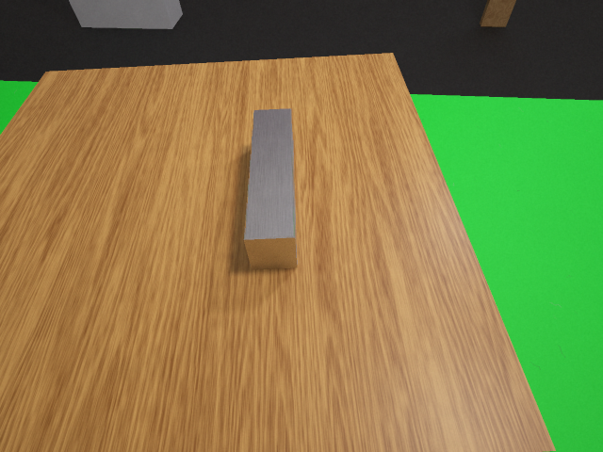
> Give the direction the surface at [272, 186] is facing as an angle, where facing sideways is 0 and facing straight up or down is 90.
90°
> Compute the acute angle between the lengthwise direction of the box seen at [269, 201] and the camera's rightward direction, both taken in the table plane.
88°
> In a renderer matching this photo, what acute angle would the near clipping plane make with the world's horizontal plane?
38°
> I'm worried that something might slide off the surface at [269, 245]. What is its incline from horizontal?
90°
